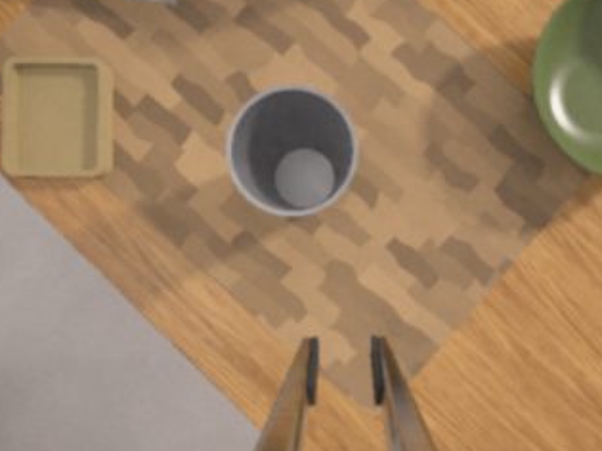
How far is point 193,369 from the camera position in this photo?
1.251 meters

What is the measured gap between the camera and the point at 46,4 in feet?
1.252

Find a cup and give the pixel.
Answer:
[291, 150]

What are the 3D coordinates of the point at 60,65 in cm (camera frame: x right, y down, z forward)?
(-20.3, -13.5, 36.9)

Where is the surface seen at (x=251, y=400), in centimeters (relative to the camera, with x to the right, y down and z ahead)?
(-4.2, 15.5, 34.5)

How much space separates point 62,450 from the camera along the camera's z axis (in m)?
1.274

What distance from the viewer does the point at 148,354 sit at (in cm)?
126.7

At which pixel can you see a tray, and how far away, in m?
[58,117], 0.372 m

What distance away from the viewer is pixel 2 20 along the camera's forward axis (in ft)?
1.262

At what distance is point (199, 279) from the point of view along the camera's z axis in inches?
14.00

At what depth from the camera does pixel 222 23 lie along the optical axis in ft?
1.202

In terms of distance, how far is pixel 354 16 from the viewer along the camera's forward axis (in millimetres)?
356
